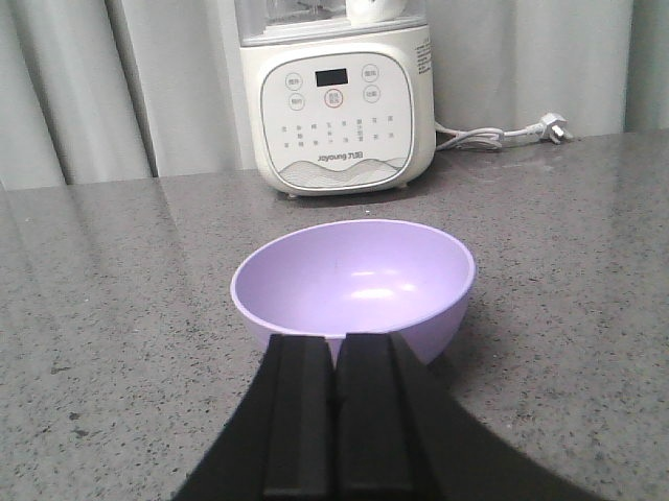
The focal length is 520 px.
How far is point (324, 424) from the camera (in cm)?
8.0
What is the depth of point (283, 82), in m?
0.49
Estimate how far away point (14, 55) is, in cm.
69.6
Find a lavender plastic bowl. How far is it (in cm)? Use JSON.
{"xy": [366, 276], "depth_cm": 34.0}
